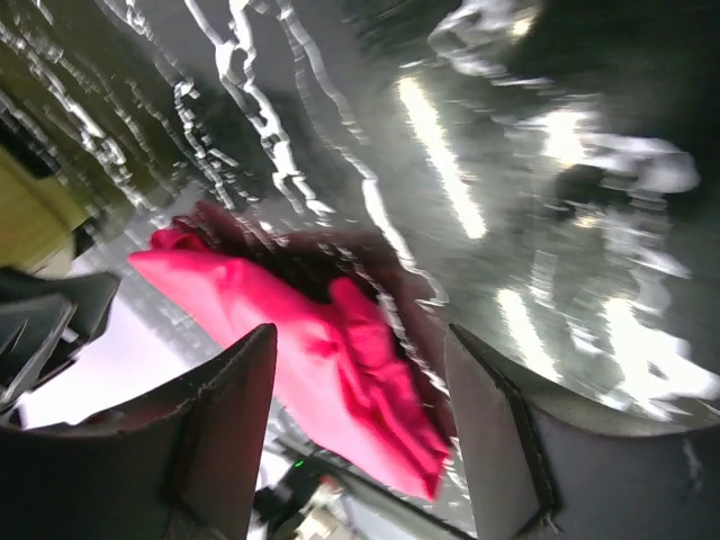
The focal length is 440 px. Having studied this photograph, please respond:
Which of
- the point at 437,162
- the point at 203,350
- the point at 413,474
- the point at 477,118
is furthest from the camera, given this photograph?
the point at 203,350

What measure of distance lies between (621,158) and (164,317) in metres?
0.656

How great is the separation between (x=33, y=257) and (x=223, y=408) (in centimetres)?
50.4

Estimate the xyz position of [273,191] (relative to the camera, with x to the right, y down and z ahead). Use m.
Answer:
(-0.045, -0.042, 0.221)

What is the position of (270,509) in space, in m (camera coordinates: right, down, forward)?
(-0.151, 0.376, 0.702)

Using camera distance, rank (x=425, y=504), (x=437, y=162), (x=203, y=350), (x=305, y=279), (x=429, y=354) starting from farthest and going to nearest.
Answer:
(x=203, y=350) → (x=425, y=504) → (x=305, y=279) → (x=429, y=354) → (x=437, y=162)

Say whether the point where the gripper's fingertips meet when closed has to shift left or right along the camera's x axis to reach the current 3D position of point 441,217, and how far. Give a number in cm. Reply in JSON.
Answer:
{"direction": "right", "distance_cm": 3.0}

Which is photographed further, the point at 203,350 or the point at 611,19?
the point at 203,350

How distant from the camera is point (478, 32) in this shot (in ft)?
0.362

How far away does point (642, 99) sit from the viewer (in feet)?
0.326

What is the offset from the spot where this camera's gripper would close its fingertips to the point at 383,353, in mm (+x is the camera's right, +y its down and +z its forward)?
(12, 26, 102)

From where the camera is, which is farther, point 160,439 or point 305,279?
point 305,279

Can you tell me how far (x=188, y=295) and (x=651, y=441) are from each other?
0.319m

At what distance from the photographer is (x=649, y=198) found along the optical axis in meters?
0.114

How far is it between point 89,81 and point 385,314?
223 mm

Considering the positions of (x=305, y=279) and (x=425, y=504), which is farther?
(x=425, y=504)

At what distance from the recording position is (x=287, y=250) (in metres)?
0.258

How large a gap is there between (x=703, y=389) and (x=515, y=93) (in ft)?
0.387

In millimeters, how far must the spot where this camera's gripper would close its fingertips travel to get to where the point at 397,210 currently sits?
54

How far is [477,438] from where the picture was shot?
0.354ft

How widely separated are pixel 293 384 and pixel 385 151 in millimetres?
194

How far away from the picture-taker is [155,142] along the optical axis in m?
0.262

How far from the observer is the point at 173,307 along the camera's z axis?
0.566 metres

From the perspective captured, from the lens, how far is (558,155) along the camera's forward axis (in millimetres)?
120

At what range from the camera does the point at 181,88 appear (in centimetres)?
20.7

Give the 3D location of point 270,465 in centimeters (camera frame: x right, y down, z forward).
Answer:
(-20.2, 41.0, 94.4)

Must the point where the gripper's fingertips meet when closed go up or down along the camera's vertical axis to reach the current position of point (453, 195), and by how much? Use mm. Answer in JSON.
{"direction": "up", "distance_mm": 47}
